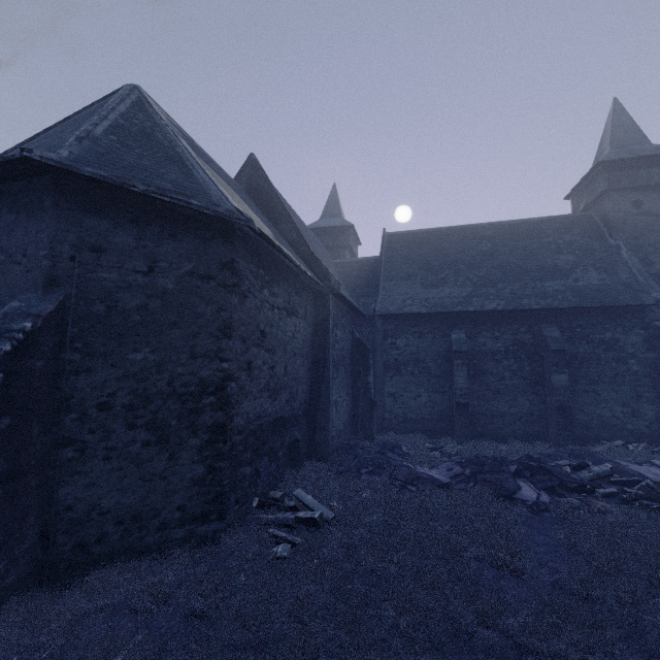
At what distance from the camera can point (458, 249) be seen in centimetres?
2069

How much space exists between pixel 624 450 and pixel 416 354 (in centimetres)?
969

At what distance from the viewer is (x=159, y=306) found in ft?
22.0

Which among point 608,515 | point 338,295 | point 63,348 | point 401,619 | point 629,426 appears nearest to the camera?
point 401,619

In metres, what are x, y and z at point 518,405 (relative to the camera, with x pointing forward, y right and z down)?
(16.58, 9.45, 3.81)

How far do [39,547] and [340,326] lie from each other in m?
11.5

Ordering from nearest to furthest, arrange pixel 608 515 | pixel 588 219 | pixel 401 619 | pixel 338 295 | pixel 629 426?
pixel 401 619 < pixel 608 515 < pixel 338 295 < pixel 629 426 < pixel 588 219

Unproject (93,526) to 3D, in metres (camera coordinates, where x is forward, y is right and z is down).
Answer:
(5.80, -4.16, 3.46)

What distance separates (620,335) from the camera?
51.7ft

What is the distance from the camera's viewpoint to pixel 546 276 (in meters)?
17.9

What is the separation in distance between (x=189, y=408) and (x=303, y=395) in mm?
5715

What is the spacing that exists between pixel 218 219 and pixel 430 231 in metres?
18.0

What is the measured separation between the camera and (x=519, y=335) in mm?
16922

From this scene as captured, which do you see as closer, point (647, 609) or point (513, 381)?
point (647, 609)

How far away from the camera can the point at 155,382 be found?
6543 millimetres

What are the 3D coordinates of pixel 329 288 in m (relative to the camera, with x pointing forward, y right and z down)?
(13.31, -0.02, -1.68)

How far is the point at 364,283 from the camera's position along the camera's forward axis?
71.0 ft

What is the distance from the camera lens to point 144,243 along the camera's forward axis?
6.68 meters

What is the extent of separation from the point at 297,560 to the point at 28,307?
6.32 metres

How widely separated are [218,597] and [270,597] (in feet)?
2.94

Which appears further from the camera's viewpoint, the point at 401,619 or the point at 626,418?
the point at 626,418

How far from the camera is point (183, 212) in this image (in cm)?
714
